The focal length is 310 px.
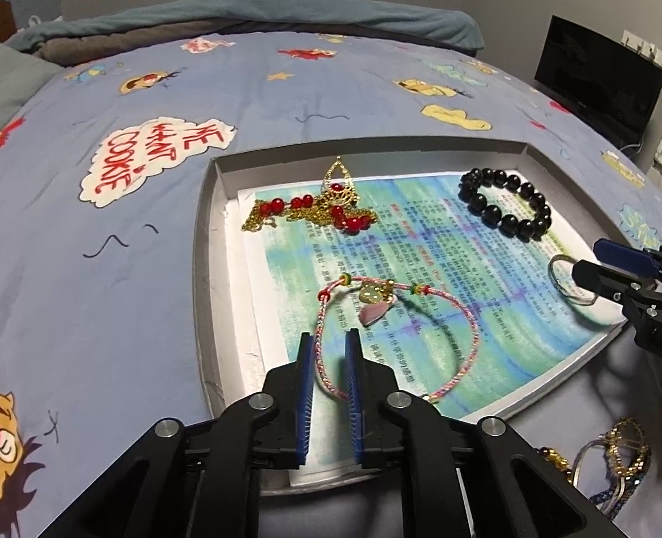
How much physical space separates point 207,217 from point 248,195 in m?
0.05

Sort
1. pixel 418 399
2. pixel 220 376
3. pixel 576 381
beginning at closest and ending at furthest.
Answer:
1. pixel 418 399
2. pixel 220 376
3. pixel 576 381

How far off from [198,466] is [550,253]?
0.25 m

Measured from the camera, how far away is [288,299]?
0.503 feet

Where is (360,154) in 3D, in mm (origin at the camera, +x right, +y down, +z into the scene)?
(22, -84, 216)

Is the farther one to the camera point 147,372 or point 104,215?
point 104,215

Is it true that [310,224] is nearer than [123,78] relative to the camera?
Yes

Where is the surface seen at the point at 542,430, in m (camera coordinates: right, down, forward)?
(0.104, 0.080, 0.110)

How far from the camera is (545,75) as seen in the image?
3.633 feet

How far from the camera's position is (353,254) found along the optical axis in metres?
0.18

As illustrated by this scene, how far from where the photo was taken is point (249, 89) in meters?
0.36

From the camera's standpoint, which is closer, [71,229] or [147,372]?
[147,372]

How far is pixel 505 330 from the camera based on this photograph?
0.15 m

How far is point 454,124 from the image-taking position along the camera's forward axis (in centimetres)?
33.5

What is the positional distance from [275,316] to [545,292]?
171 mm

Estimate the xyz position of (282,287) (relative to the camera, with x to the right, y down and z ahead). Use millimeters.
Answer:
(-25, 10, 158)

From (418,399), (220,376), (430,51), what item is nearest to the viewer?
(418,399)

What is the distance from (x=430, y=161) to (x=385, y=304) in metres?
0.14

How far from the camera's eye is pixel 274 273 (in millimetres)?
164

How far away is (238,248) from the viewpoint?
174 millimetres

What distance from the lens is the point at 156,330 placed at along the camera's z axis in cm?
13.3

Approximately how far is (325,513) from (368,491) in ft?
0.06

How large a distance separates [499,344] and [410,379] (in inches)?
2.22
